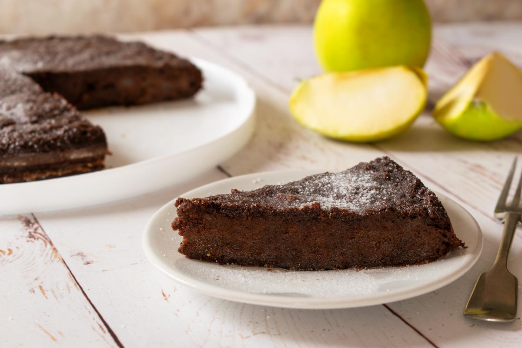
Determine the length of the white round dessert plate located at column 304, row 280. Reply in plain English.
Answer:
The maximum extent of the white round dessert plate located at column 304, row 280 is roughly 5.4 inches.
Which is the more faraway one, the white round dessert plate located at column 304, row 280 or the apple wedge located at column 360, row 102? Reply in plain English.
Answer:
Of the two, the white round dessert plate located at column 304, row 280 and the apple wedge located at column 360, row 102, the farther is the apple wedge.
What's your best estimate of how long the apple wedge located at column 360, row 102 is? Reply in plain English.
Answer:
Tip to tip, the apple wedge located at column 360, row 102 measures about 3.2 inches.
